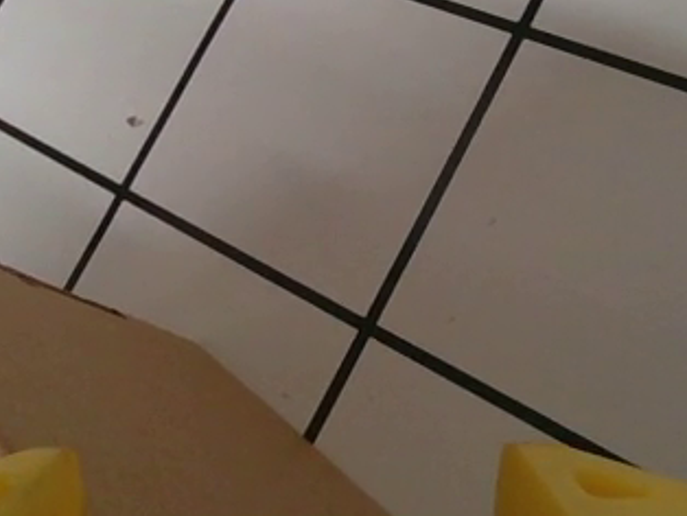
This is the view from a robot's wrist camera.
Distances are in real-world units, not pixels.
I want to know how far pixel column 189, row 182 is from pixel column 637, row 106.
About 14.0 centimeters.
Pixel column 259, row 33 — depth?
About 28.8 centimeters.
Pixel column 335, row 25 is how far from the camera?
About 28.0 centimeters.
